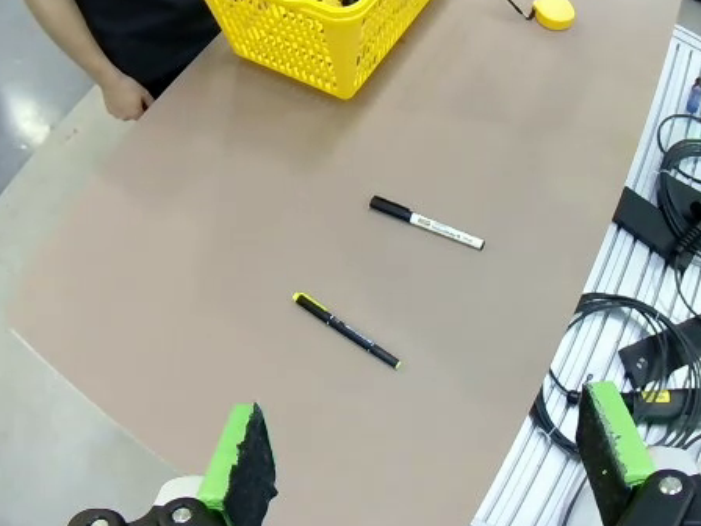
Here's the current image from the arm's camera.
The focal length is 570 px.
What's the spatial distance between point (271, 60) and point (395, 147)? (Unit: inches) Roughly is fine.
8 inches
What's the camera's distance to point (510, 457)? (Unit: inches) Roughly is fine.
26 inches
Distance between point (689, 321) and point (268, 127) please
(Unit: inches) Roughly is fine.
25 inches
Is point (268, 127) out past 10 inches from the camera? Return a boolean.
true
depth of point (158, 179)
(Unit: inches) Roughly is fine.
27 inches
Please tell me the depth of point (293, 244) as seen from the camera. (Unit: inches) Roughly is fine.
25 inches
